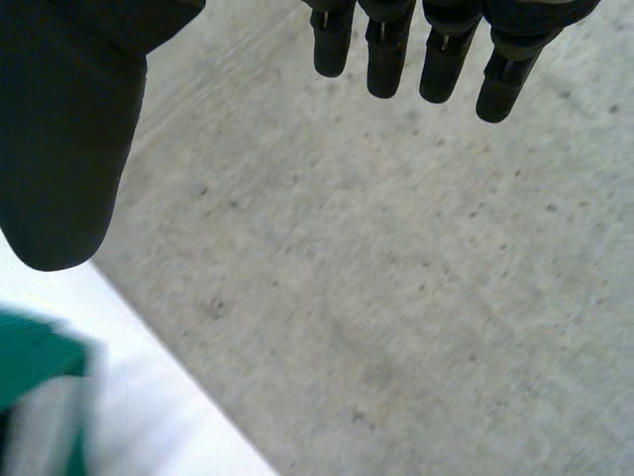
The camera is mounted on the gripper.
The photo places the spot at (247, 41) at a depth of 487 mm.
A straight line from the spot at (468, 129) to the spot at (575, 443) would be 384 mm long.
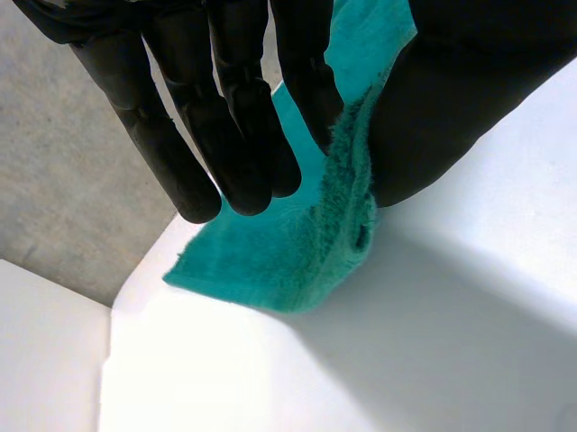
The photo places the spot at (31, 347) at a depth of 376 mm.
A straight line from the spot at (31, 347) to the spot at (169, 287) would be 154 mm long.
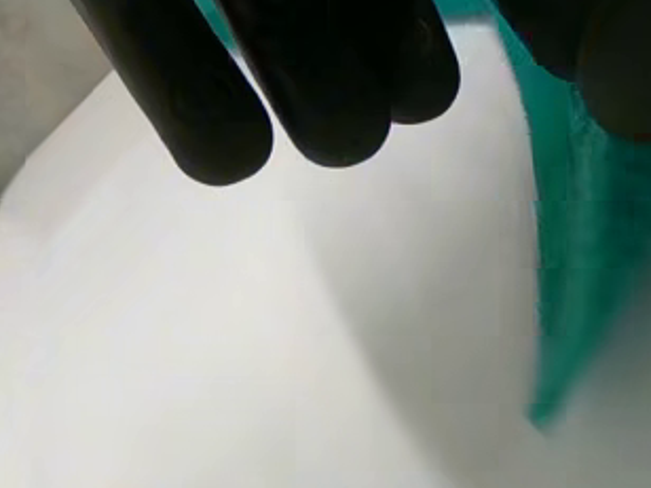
The photo places the spot at (544, 455) at a depth of 156 mm.
A straight line from the spot at (280, 275) to the spot at (544, 455) would be 120 mm long.
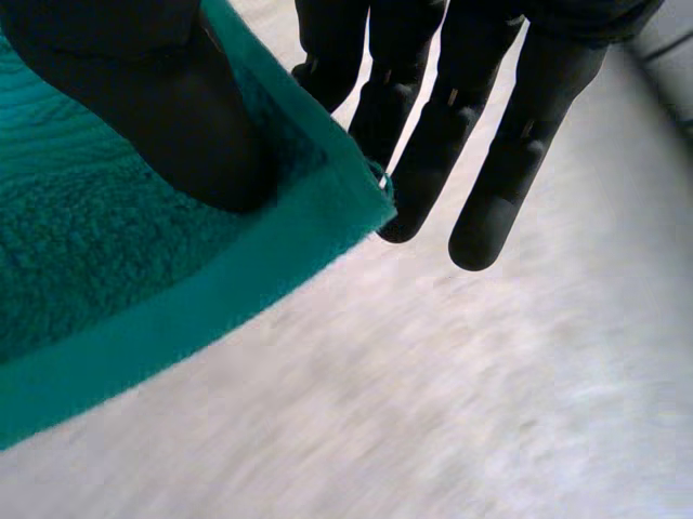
The photo places the spot at (279, 52) at a depth of 597 mm.
A straight line from the spot at (436, 230) to the spot at (663, 89) would be 712 mm long.
